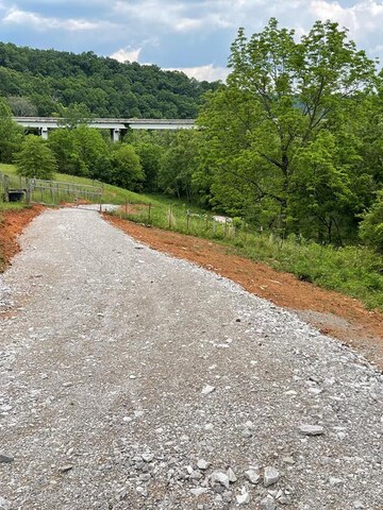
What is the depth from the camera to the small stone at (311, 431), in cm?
448.8
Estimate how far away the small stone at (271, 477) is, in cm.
377.1
